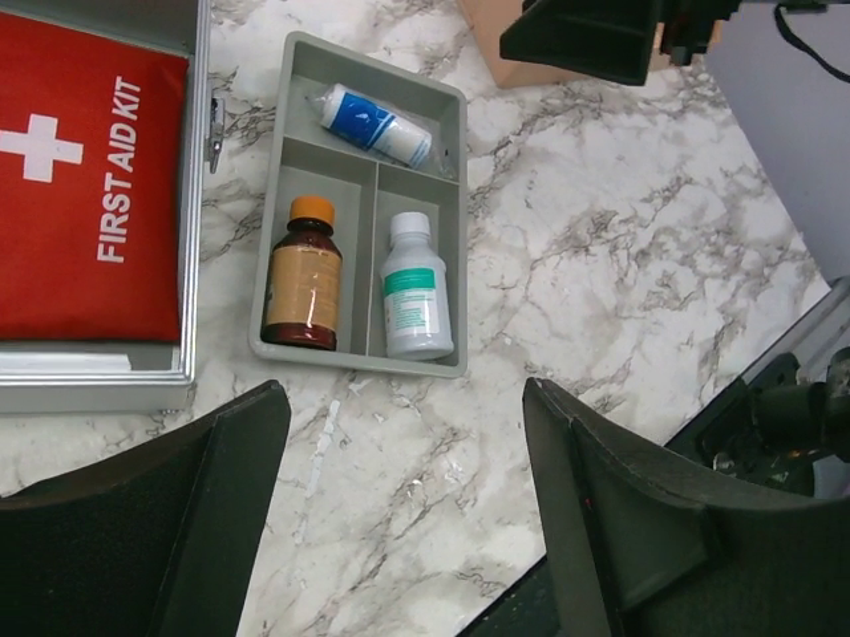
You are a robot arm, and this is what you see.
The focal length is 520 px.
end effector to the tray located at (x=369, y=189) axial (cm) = 23.2
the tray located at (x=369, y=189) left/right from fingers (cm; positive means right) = -3.4
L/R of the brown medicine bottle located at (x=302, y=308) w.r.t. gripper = left
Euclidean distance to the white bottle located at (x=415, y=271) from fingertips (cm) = 20.2
